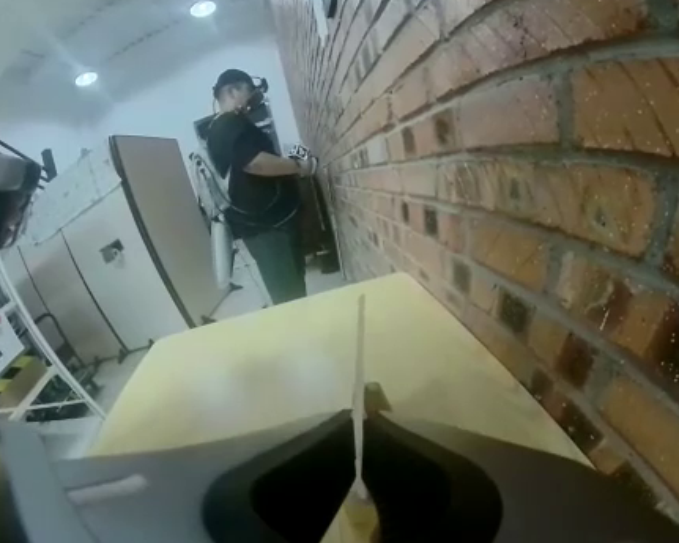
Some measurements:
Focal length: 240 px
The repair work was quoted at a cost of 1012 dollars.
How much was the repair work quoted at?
1012 dollars
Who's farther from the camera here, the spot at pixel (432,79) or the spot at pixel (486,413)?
The spot at pixel (432,79).
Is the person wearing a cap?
Yes, a dark cap.
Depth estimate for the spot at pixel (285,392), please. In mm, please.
Somewhere near 279mm.
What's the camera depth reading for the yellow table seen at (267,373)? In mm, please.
Roughly 317mm.
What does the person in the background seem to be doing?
Working at the wall with a handheld device
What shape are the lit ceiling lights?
The ceiling lights are round.
